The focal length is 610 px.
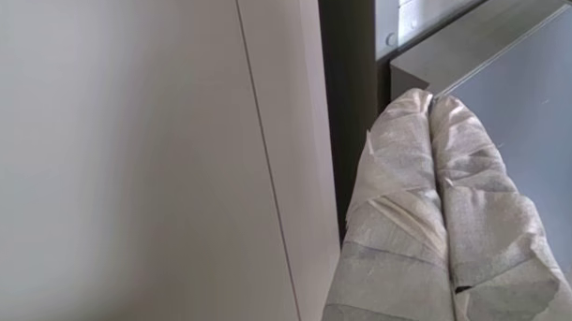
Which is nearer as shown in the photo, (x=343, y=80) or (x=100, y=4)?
(x=100, y=4)

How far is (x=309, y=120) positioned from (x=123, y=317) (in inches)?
8.41

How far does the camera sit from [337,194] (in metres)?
0.62

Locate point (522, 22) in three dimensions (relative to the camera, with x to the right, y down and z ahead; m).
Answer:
(0.209, -0.124, 0.525)

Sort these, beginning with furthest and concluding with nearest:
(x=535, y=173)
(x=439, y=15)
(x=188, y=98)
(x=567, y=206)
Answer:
1. (x=567, y=206)
2. (x=535, y=173)
3. (x=439, y=15)
4. (x=188, y=98)

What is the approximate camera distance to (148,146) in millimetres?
422

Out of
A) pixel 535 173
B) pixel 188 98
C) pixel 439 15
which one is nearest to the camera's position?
pixel 188 98

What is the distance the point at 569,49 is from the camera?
59.2cm

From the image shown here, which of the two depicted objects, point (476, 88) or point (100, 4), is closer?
point (100, 4)

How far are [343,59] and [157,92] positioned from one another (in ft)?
0.58

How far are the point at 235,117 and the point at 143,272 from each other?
0.457ft

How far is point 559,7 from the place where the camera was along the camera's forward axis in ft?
1.76

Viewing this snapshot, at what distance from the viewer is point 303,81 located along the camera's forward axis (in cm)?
48.5

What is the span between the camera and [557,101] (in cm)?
64.4

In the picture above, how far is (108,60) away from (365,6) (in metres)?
0.20

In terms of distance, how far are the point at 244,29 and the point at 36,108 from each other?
0.448ft

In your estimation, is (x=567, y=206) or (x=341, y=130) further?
(x=567, y=206)

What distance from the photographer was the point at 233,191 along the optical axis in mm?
502

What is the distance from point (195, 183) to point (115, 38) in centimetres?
14.2

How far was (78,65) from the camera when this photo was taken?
356 mm

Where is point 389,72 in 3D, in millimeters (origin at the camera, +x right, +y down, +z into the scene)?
(86, -76, 518)

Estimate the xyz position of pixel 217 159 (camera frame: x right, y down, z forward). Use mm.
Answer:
(-52, -1, 471)

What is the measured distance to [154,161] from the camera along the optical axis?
432mm
